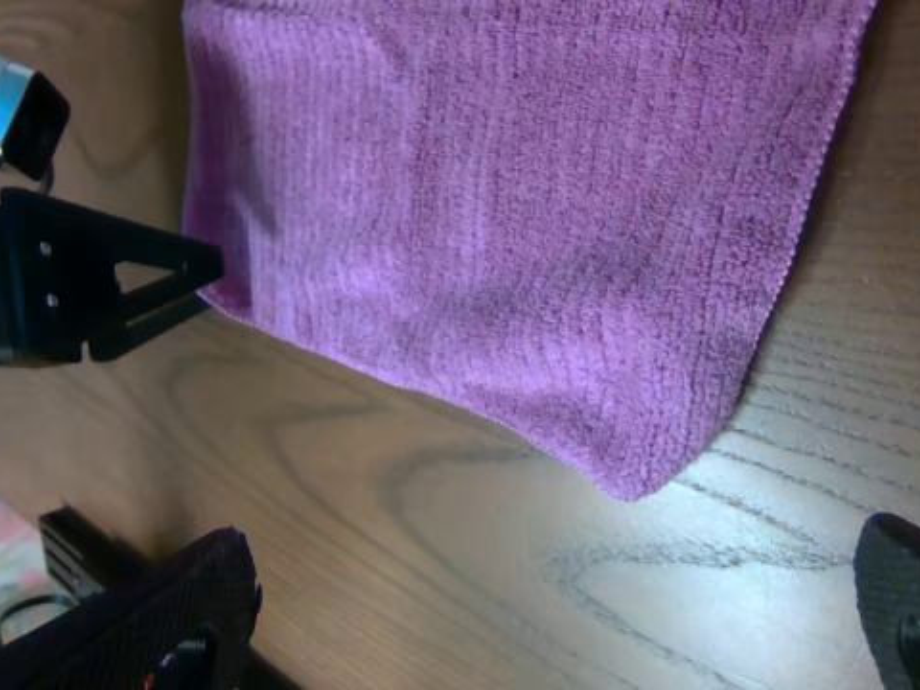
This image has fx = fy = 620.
Quick sanity check: is the purple cloth near column 501, row 175 closer than 7 centimeters to the end effector tips? -> No
